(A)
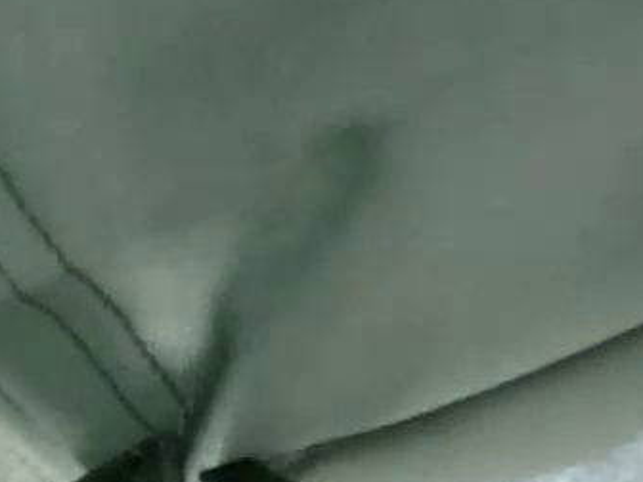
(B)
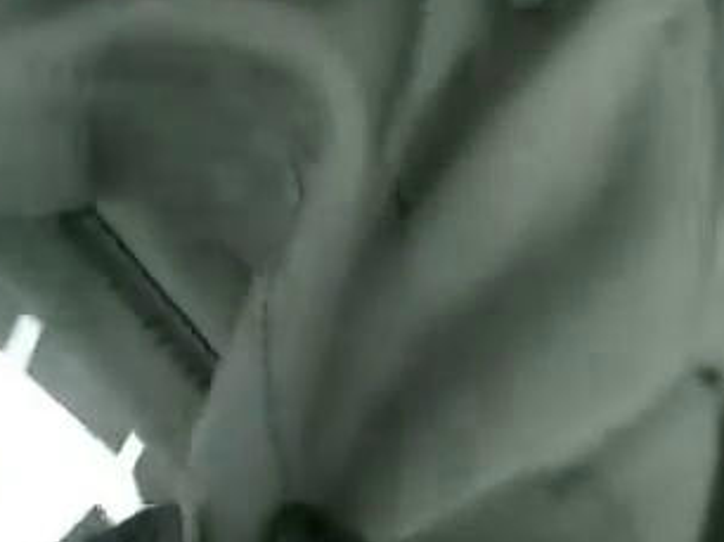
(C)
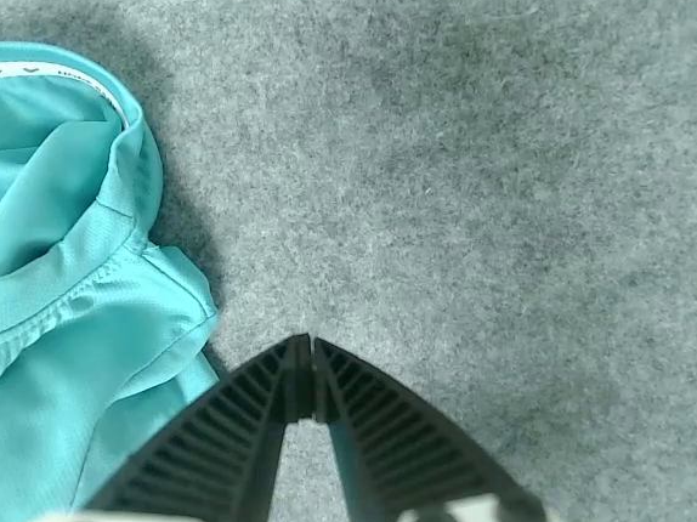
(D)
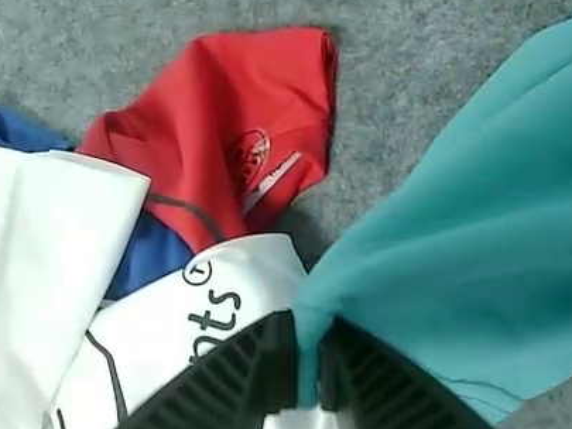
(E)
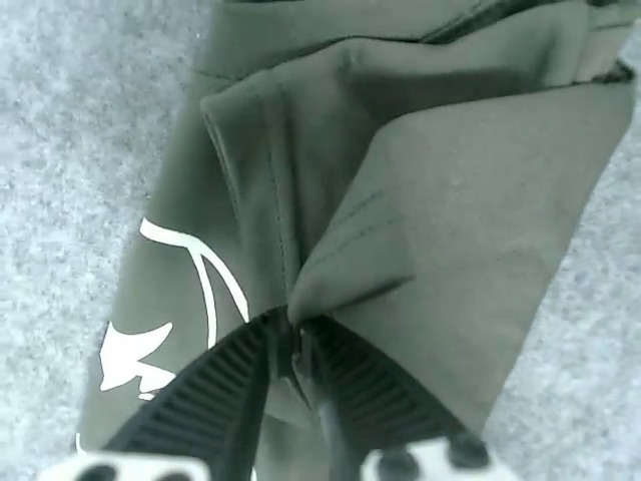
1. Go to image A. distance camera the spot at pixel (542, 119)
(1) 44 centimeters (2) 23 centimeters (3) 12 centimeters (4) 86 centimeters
3
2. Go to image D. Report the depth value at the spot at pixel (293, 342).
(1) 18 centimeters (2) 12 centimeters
2
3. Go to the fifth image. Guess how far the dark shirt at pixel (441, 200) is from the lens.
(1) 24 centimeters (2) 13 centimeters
2
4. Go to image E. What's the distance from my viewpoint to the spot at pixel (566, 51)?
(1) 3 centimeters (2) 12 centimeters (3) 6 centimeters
2
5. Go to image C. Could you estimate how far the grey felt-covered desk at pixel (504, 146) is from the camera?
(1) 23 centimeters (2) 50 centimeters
1
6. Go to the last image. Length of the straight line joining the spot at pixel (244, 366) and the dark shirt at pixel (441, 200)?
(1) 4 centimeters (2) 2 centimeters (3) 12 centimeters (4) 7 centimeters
4
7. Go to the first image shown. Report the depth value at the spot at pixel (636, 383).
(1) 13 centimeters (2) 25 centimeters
1
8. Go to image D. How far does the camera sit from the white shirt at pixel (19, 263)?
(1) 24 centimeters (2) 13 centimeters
1
